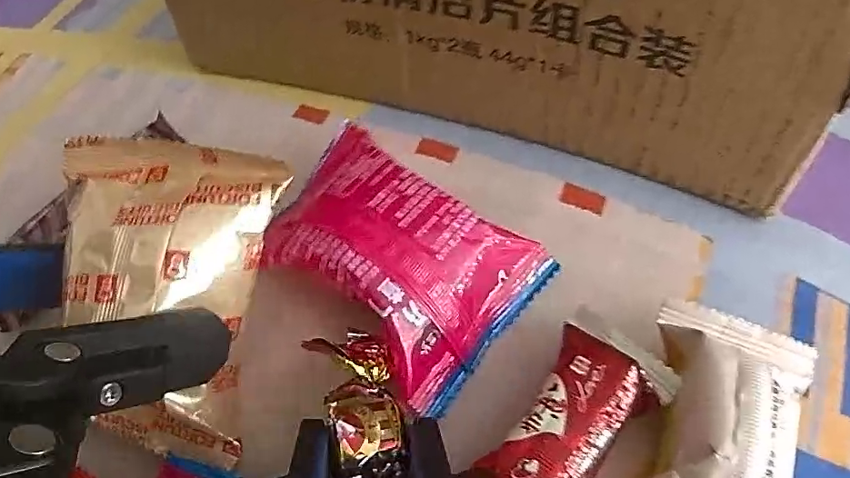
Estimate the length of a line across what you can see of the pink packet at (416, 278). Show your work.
Real size ≈ 6.3 cm
Endpoints: (304, 189), (492, 339)
Apparent size = sqrt((492 - 304)^2 + (339 - 189)^2) = 241 px
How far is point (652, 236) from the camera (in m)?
0.153
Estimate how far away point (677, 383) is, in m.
0.116
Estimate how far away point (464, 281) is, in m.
0.133
